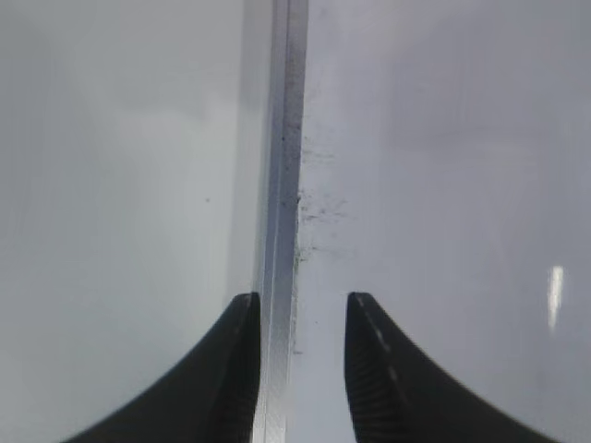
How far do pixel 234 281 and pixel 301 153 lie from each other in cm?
7.7

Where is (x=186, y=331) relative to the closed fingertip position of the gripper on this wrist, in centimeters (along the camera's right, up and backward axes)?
(-5.8, -2.9, -11.2)

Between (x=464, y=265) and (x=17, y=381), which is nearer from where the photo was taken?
(x=17, y=381)

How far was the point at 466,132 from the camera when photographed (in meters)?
0.269

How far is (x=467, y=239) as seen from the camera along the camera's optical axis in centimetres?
26.5

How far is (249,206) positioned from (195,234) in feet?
0.105

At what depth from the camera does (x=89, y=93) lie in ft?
0.751

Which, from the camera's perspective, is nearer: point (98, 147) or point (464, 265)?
point (98, 147)

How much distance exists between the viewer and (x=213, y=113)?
0.790ft

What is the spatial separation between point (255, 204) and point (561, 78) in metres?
0.207

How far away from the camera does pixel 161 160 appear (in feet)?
0.768

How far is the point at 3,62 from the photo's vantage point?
0.222 metres

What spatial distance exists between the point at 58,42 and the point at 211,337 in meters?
0.200

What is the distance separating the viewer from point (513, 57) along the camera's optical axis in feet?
0.913

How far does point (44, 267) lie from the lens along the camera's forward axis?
22.0cm

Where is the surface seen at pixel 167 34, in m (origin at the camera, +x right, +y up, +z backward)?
(-0.067, 0.089, -0.239)

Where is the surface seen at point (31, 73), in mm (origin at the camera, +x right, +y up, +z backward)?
(-129, 65, -224)

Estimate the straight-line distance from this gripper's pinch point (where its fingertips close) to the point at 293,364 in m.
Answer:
0.130

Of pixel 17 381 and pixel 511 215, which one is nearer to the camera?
pixel 17 381

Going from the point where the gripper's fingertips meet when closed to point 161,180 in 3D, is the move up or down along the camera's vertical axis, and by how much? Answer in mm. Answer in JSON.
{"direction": "up", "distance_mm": 48}

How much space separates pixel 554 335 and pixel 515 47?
175 millimetres

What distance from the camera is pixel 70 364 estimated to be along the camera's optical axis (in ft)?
0.721

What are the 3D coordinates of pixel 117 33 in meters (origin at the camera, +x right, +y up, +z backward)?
(-0.091, 0.088, -0.233)

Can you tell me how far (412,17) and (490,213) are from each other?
123mm

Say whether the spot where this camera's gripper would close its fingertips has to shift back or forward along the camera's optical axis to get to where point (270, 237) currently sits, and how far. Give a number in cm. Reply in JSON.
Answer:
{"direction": "forward", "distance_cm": 12.2}
